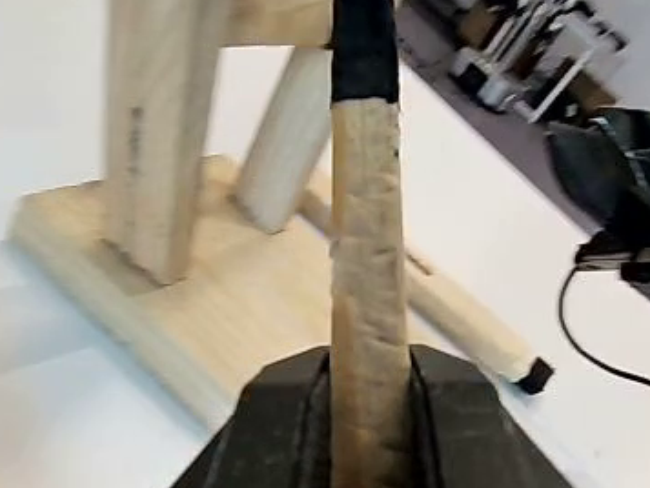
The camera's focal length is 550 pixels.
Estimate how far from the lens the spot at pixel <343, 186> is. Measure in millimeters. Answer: 98 mm
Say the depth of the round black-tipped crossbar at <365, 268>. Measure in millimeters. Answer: 90 mm
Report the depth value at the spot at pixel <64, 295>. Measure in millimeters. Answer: 253 mm
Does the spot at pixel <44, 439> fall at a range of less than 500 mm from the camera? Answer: Yes
